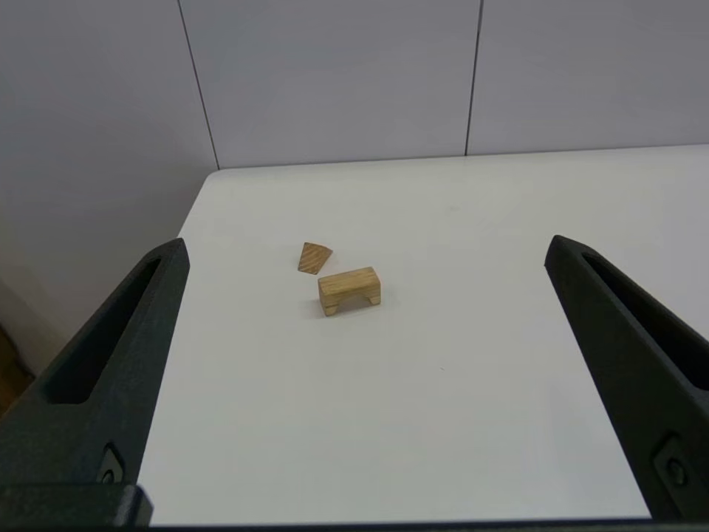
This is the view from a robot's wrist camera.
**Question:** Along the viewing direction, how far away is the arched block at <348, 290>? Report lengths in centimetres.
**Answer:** 48.0 centimetres

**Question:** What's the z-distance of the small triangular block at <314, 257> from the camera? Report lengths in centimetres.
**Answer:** 54.9 centimetres

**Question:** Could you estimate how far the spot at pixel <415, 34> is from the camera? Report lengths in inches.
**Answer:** 25.5 inches

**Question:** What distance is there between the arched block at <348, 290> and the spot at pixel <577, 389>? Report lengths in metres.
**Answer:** 0.224 metres

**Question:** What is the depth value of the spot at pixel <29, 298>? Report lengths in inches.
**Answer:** 39.0 inches

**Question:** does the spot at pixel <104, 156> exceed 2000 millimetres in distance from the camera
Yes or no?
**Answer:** no

